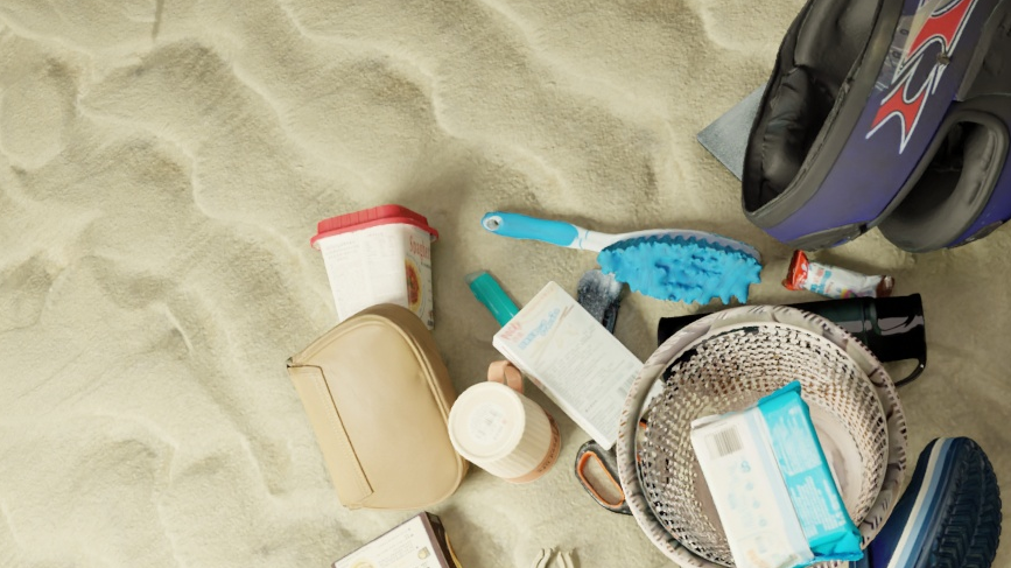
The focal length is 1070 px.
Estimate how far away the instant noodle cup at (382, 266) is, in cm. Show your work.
Edge pixels: (311, 239), (437, 239)
True size parallel to the image plane ≈ 13.4 cm
Apparent size = 437 - 311 = 126 px
Distance from the camera = focal length × true size / apparent size = 1070 × 13.4 / 126 = 113.8 cm
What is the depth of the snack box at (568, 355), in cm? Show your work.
Edge pixels: (497, 332), (616, 442)
True size parallel to the image plane ≈ 15.9 cm
Apparent size = √((616 - 497)² + (442 - 332)²) = 162 px
Distance from the camera = focal length × true size / apparent size = 1070 × 15.9 / 162 = 105.0 cm
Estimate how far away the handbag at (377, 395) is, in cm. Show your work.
Edge pixels: (349, 317), (427, 509)
True size parallel to the image plane ≈ 20.7 cm
Apparent size = √((427 - 349)² + (509 - 317)²) = 207 px
Distance from the camera = focal length × true size / apparent size = 1070 × 20.7 / 207 = 107.0 cm
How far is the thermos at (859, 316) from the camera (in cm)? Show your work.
Edge pixels: (657, 343), (925, 328)
True size parallel to the image plane ≈ 25.2 cm
Apparent size = √((925 - 657)² + (343 - 328)²) = 268 px
Distance from the camera = focal length × true size / apparent size = 1070 × 25.2 / 268 = 100.6 cm
